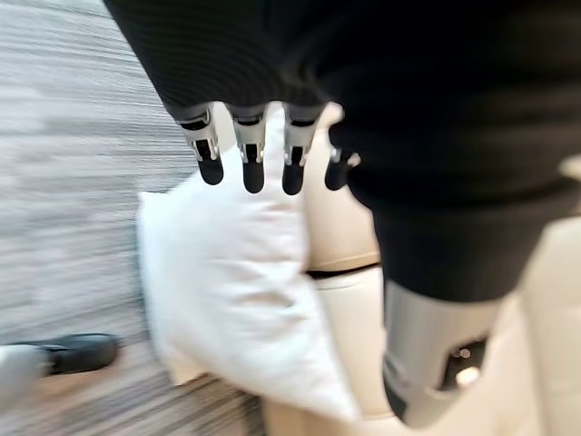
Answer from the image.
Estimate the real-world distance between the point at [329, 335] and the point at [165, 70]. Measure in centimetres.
40.4 centimetres
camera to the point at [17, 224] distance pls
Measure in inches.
19.8 inches
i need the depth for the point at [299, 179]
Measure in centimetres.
17.8 centimetres
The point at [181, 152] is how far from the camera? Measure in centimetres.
67.6 centimetres
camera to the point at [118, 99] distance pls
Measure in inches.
24.4 inches
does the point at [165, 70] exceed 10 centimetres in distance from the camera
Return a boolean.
false
